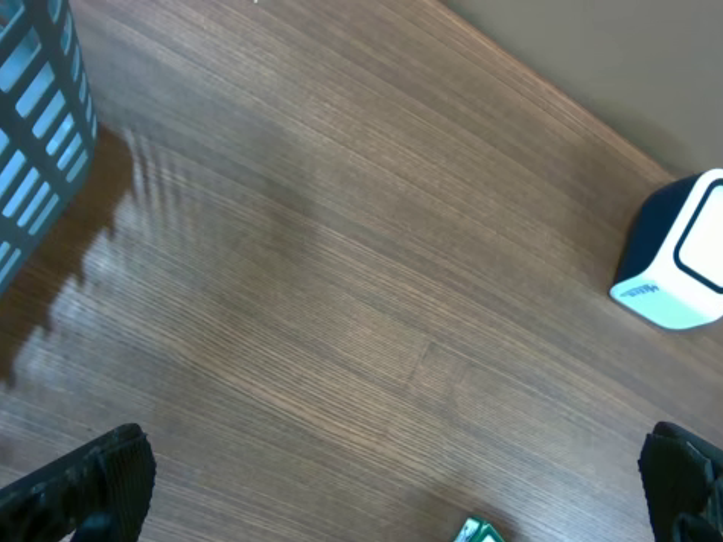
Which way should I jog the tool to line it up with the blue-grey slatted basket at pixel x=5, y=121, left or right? Left.
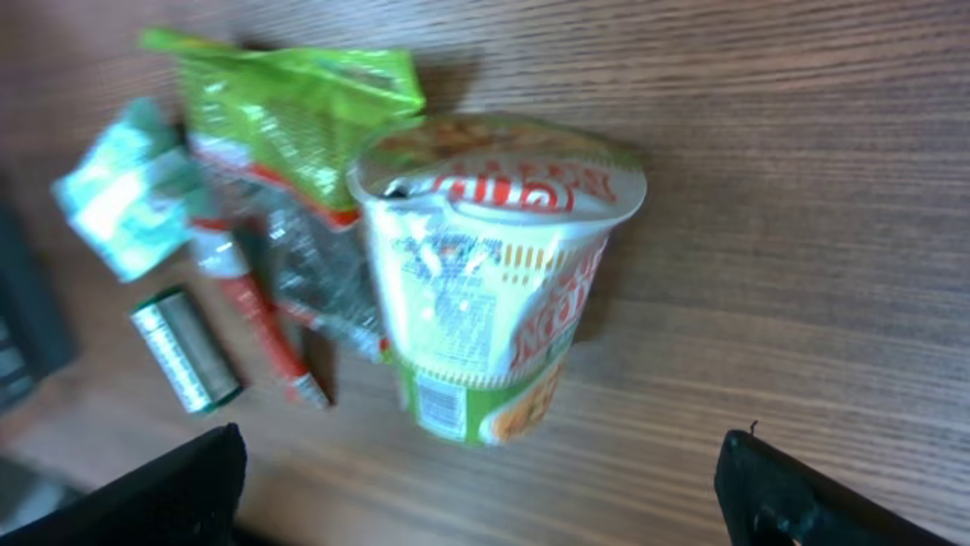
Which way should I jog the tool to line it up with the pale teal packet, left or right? Left.
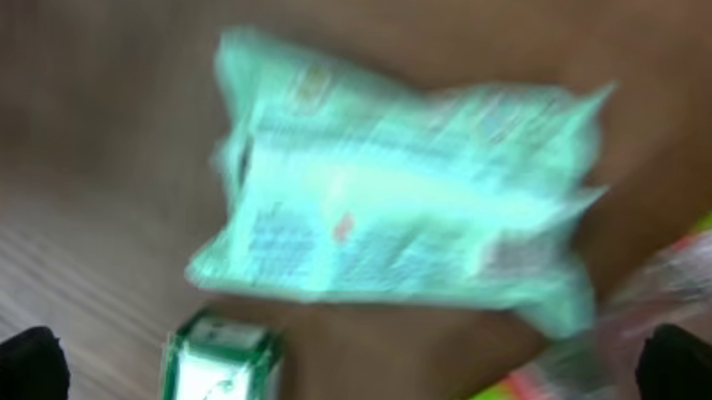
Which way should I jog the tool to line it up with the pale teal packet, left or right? Right.
